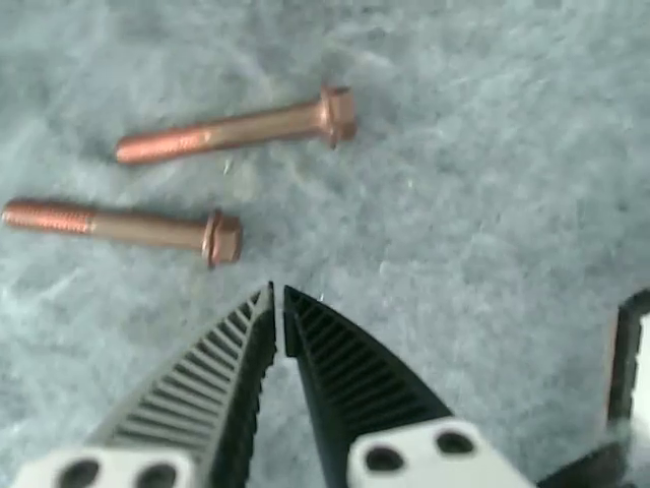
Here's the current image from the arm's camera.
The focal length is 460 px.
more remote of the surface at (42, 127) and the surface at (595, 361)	surface at (595, 361)
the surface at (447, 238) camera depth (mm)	169
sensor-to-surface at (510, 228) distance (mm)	169
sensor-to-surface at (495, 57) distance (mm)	155
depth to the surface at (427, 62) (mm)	154
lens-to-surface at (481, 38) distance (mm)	153
